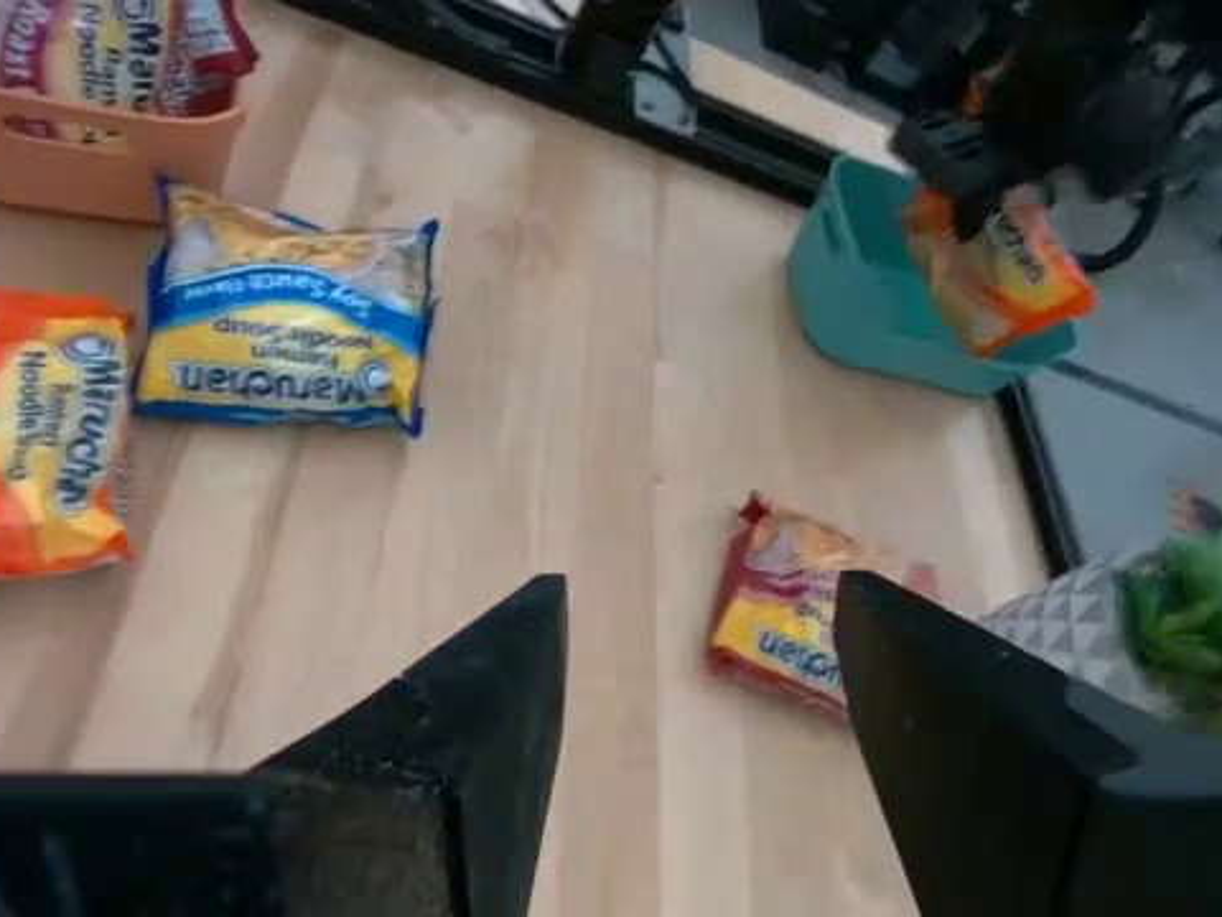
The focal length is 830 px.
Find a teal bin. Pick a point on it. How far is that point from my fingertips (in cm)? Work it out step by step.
Where the fingertips would meet: at (699, 602), depth ≈ 10.9 cm
Teal bin: at (874, 322), depth ≈ 54.7 cm
Forward = object depth - fingertip depth = 54.7 - 10.9 = 43.8 cm
Right of the fingertips ≈ 15.9 cm
Down from the fingertips ≈ -11.1 cm
Straight-line distance = √(forward² + right² + down²) = √(43.8² + 15.9² + (-11.1)²) = 47.9 cm
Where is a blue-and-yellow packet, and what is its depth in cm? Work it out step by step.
Position in the image: (291, 301)
Edges: (276, 422), (301, 222)
Span in pixels = √((301 - 276)² + (422 - 222)²) = 202 px
True span ≈ 9.6 cm
Depth = focal length · true span / span in pixels = 830 · 9.6 / 202 = 39.4 cm
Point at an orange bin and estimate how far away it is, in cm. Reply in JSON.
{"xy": [19, 169], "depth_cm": 36.5}
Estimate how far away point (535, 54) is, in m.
0.60
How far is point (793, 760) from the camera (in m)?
0.41
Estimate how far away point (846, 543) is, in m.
0.46
